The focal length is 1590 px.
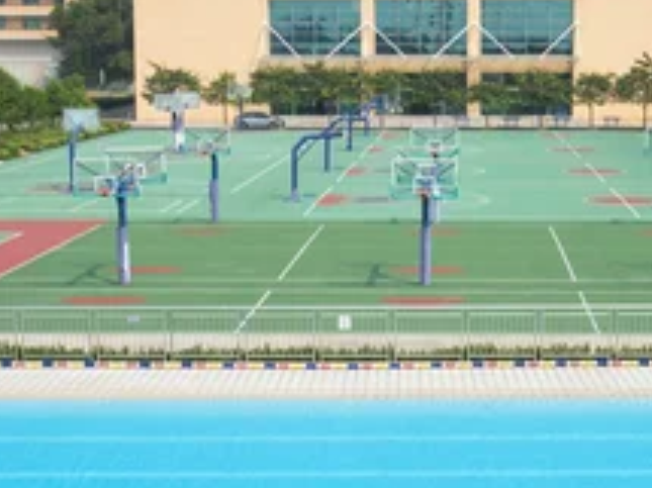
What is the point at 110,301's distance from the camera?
105 ft

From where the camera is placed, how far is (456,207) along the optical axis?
4936 centimetres

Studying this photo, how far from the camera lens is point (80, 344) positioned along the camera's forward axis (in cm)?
2680

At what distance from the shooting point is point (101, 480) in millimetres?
20093

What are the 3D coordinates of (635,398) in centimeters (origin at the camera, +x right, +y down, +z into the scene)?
(462, 231, 2343)

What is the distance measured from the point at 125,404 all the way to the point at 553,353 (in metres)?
6.98

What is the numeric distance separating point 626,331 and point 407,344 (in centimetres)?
421

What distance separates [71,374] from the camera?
83.3ft

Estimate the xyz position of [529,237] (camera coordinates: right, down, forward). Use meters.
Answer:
(5.37, -0.16, 41.76)

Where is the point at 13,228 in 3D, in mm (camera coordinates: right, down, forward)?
(-8710, -399, 45160)

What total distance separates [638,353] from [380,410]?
4.93 m

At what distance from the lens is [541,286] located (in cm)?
3338

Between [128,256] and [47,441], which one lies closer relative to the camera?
[47,441]

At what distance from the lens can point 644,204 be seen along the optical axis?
50.6 meters

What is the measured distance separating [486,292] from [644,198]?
70.8ft

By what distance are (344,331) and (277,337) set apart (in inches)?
45.4

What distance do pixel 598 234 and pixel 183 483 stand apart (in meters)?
24.4

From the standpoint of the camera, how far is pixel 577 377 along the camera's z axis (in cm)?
2449

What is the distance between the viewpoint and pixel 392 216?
46.7 m
